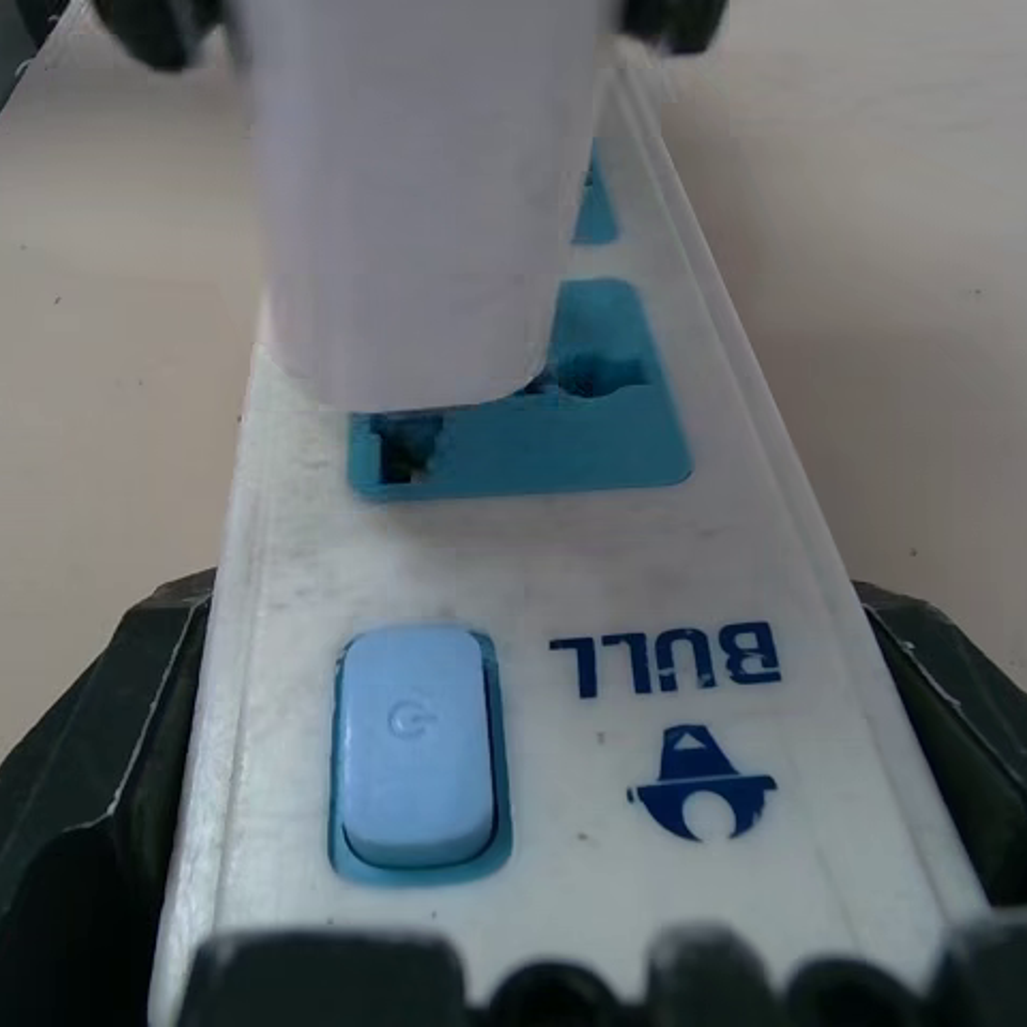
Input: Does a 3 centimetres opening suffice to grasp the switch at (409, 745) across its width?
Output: Yep
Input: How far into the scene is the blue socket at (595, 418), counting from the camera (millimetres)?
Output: 85
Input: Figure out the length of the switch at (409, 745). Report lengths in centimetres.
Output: 1.9
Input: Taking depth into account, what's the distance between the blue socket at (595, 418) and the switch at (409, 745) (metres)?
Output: 0.038
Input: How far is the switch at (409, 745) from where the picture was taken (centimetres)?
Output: 6.5
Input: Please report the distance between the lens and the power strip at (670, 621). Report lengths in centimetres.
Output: 7.2
